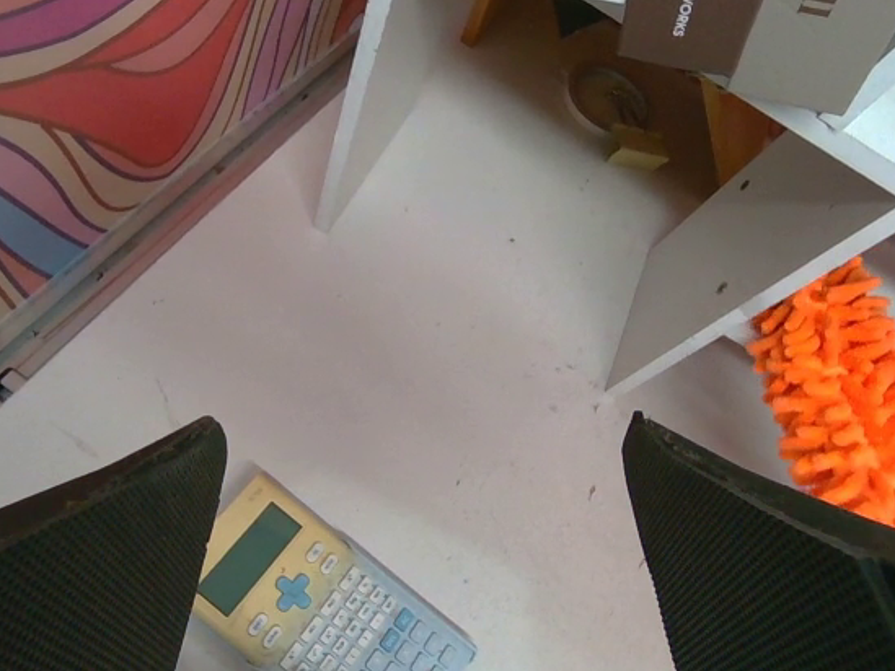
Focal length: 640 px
The TCP must translate sideways to align with the calculator, by 5.7 cm left.
Along where the gripper points, the separation between its tips and the calculator is 2.9 cm.
